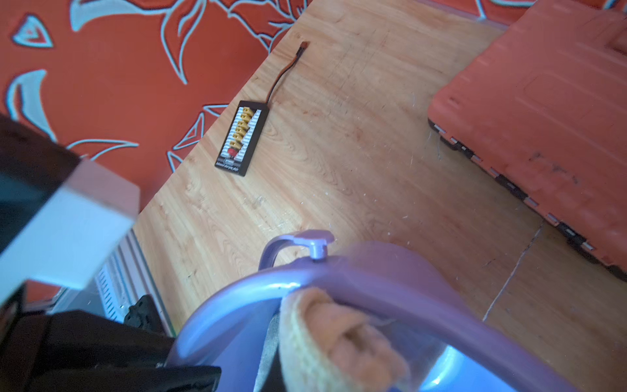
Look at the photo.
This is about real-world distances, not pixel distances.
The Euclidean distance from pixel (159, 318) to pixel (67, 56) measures 43.5 centimetres.
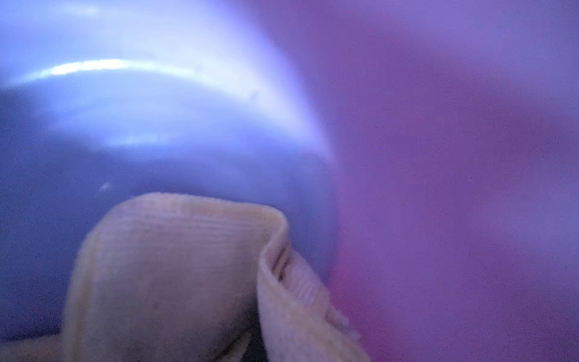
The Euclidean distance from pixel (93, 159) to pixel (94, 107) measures 1.6 centimetres.
